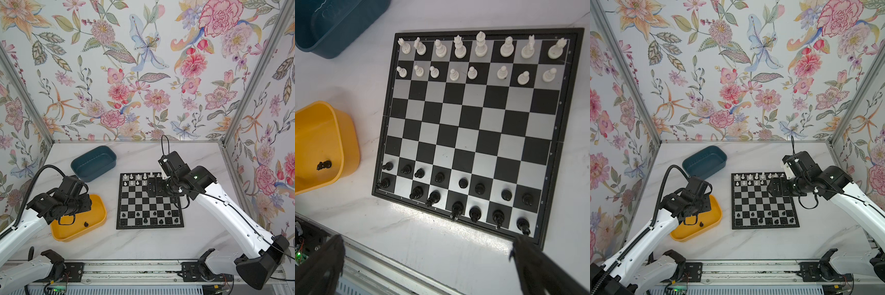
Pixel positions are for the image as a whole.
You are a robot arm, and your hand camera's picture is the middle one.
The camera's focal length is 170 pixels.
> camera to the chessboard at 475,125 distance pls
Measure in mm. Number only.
299
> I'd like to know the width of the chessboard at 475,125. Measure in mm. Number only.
314
